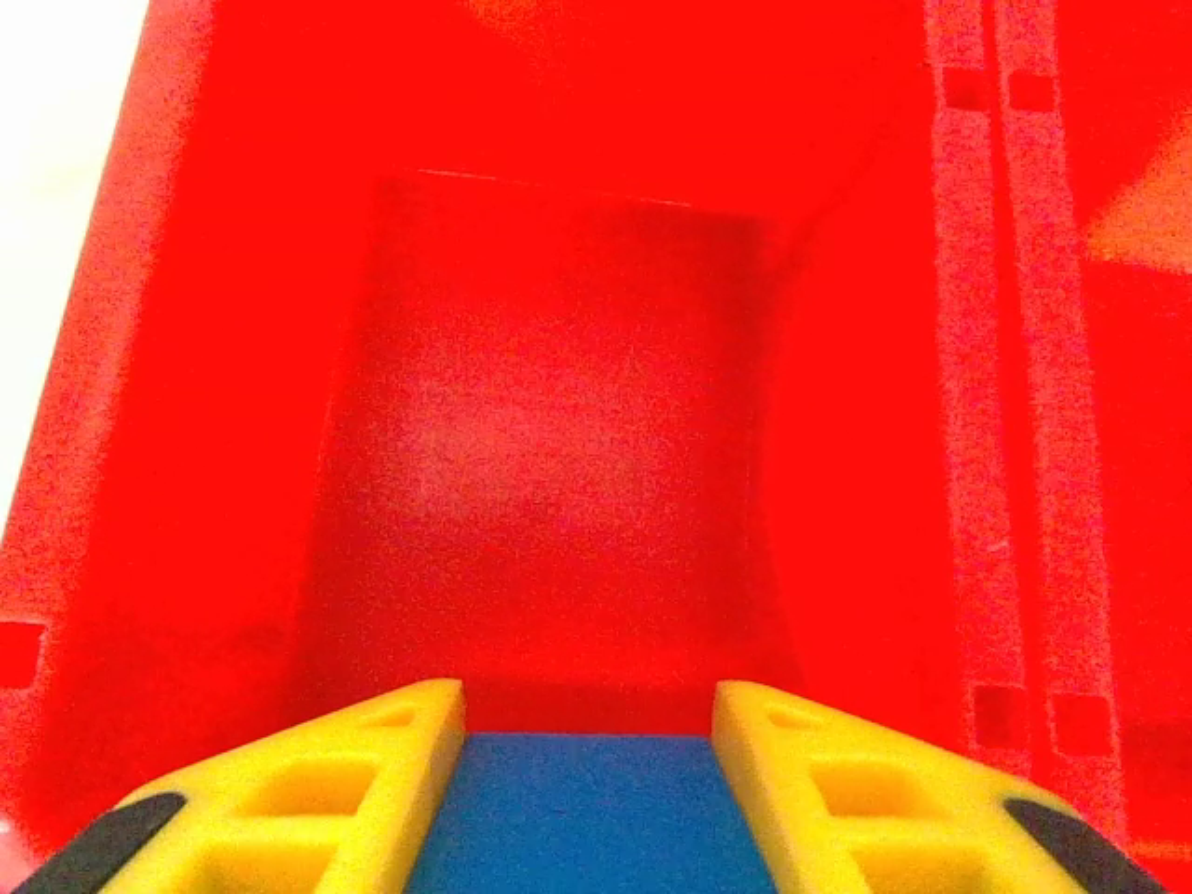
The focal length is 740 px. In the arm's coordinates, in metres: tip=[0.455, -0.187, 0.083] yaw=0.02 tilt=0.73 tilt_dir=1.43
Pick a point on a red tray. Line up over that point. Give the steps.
Red tray: pixel (585, 358)
Where the gripper would land: (590, 720)
Gap right in the image ~ 0.007 m
Gap up in the image ~ 0.075 m
Image right, in the arm's axes = (cos(yaw), sin(yaw)) = (cos(0.02), sin(0.02)) = (1.000, 0.020)
Image up, in the arm's axes = (-sin(yaw), cos(yaw)) = (-0.020, 1.000)
Move = gap right * image right + gap up * image up = 0.007 * (1.000, 0.020) + 0.075 * (-0.020, 1.000) = (0.005, 0.075) m
New position = tip + move = (0.455, -0.187) + (0.005, 0.075) = (0.460, -0.112) m
Distance to move = sqrt(0.005**2 + 0.075**2) = 0.075 m
Lined up before moving (within 0.02 m)? 0.075 >= 0.02, so no
